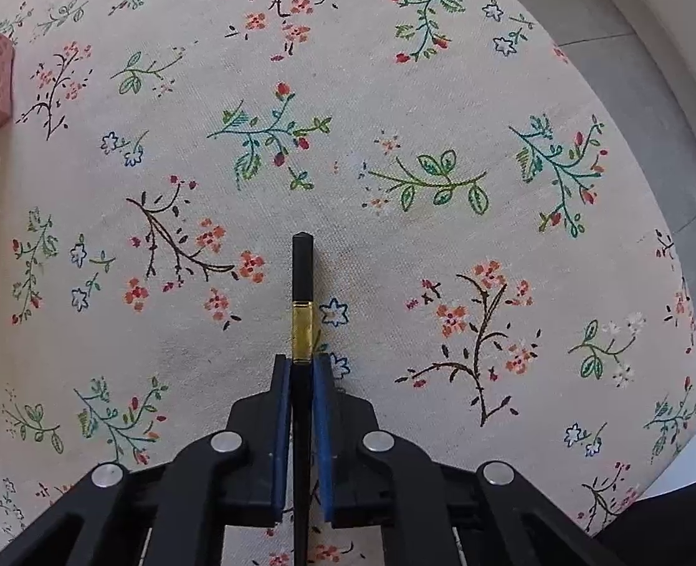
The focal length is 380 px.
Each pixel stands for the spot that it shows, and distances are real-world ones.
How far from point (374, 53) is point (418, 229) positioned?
0.070 metres

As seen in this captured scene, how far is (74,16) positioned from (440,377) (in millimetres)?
250

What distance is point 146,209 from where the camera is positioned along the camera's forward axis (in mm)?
128

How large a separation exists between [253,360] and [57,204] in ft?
0.362

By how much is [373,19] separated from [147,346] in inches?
6.14

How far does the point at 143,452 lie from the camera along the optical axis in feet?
0.413

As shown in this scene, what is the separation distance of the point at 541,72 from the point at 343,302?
12.5cm

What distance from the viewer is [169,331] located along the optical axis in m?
0.127

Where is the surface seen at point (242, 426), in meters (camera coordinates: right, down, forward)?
(-0.025, 0.035, 0.087)

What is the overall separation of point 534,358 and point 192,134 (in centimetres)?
15.1

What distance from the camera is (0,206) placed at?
0.421 feet

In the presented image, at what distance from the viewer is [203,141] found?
128 mm

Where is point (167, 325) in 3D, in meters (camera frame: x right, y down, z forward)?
(-0.064, 0.015, 0.127)

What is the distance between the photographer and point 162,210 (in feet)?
0.419

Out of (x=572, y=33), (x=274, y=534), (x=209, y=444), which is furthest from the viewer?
(x=572, y=33)

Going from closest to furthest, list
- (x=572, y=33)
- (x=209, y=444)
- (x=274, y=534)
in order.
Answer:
(x=209, y=444) < (x=274, y=534) < (x=572, y=33)

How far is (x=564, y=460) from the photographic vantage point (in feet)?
0.411

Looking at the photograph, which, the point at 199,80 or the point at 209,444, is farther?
the point at 199,80

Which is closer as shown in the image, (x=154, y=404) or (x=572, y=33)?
(x=154, y=404)

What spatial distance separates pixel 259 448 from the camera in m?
0.080

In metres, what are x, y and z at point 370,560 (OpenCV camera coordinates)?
(0.012, 0.110, 0.124)

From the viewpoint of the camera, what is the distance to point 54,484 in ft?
0.411

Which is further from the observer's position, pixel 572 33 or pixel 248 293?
pixel 572 33
